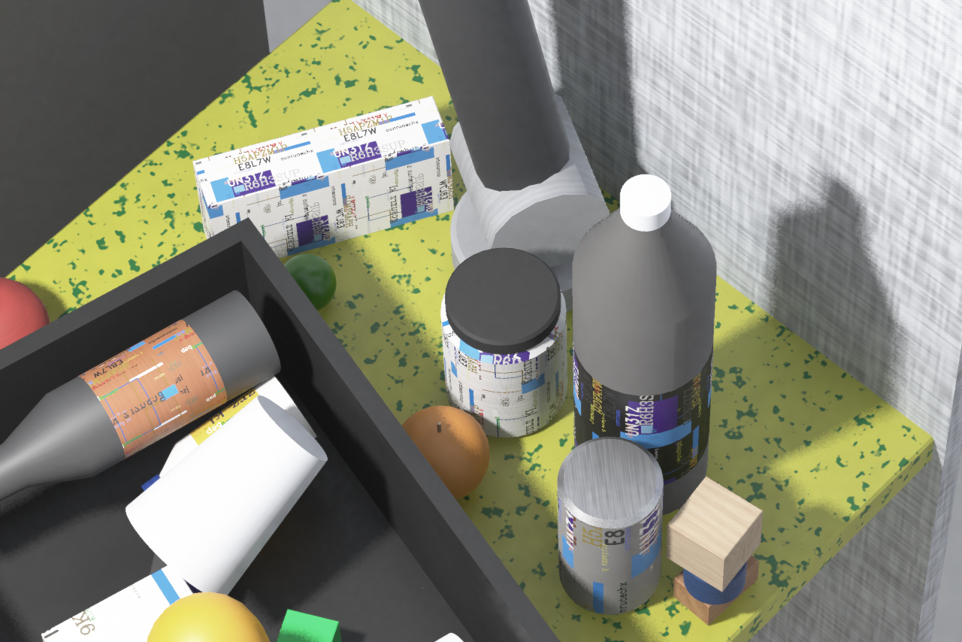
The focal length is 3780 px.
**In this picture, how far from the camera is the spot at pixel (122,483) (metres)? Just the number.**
2.49

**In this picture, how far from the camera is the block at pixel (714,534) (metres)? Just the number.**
2.35

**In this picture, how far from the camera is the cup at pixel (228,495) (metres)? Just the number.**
2.33

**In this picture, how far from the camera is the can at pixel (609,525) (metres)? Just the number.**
2.33

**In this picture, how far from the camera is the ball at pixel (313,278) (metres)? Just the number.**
2.53

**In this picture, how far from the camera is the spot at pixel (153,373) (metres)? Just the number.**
2.37

